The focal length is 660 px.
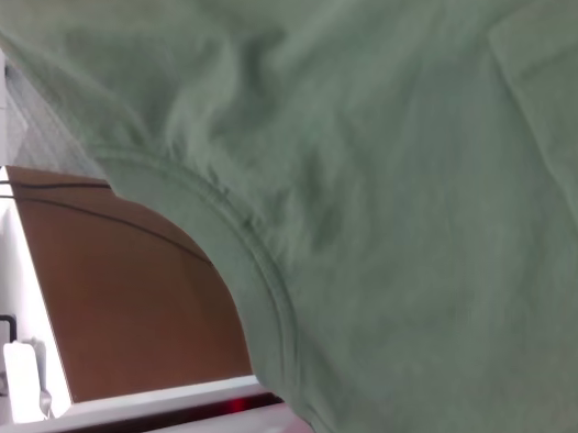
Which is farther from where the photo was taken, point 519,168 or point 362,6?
point 362,6

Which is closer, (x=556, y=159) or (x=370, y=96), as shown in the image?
(x=556, y=159)

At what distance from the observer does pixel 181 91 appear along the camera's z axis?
1.169ft

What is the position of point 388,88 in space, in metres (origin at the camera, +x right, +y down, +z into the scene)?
(0.040, -0.051, 0.267)

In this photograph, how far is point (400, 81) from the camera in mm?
264

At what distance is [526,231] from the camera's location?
225 millimetres

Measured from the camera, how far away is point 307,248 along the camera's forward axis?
0.296m

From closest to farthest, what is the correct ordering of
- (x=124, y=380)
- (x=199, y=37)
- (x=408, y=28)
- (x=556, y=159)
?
(x=556, y=159)
(x=408, y=28)
(x=199, y=37)
(x=124, y=380)

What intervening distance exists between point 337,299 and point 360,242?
0.093 ft

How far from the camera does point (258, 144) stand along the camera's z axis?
0.316 metres

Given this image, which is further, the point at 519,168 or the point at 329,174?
the point at 329,174

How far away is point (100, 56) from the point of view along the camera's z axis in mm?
389

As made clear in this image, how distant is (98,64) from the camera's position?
39.0cm

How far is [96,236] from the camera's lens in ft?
1.774

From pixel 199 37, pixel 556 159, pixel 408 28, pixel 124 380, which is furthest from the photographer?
pixel 124 380

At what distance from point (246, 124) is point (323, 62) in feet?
0.162

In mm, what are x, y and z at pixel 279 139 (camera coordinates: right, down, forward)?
(-4, -36, 308)

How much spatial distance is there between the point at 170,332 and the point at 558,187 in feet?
1.095

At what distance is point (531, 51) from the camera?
227 mm

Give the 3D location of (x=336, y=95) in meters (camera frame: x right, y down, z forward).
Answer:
(0.021, -0.052, 0.286)

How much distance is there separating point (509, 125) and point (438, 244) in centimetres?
5.0

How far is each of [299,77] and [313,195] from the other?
5.4 centimetres

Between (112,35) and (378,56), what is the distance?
0.181 meters
